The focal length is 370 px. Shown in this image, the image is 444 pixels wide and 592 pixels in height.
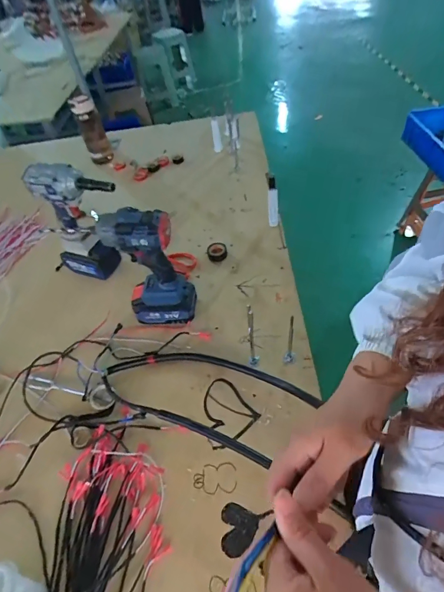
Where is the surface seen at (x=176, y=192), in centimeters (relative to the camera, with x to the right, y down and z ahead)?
(-13.2, -30.0, 105.8)

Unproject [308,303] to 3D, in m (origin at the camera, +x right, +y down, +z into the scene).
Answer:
(0.522, 0.048, 2.207)

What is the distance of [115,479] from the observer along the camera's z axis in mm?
561

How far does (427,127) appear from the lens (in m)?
1.47

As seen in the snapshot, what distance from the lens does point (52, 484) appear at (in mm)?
571

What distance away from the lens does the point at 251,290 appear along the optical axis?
796 millimetres

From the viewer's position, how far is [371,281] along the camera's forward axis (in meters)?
2.10

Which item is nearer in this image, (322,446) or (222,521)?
(322,446)

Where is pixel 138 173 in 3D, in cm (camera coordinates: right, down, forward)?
(-25.4, -37.4, 111.9)

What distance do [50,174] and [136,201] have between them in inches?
18.16

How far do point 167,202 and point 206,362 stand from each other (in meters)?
0.59

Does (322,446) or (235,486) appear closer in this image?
(322,446)

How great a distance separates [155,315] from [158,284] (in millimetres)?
71

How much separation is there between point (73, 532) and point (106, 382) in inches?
8.88

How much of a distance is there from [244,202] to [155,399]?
22.82 inches

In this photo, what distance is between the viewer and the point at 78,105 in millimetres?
1080

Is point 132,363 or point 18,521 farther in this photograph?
point 132,363

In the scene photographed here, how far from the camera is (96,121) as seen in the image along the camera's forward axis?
3.786 feet

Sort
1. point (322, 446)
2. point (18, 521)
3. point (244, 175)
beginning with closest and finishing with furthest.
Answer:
point (322, 446) → point (18, 521) → point (244, 175)

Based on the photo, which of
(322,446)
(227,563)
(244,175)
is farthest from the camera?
(244,175)

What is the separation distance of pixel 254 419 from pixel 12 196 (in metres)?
0.97

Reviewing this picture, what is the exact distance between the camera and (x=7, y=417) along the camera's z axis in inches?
25.79

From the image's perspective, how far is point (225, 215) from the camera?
0.97 meters
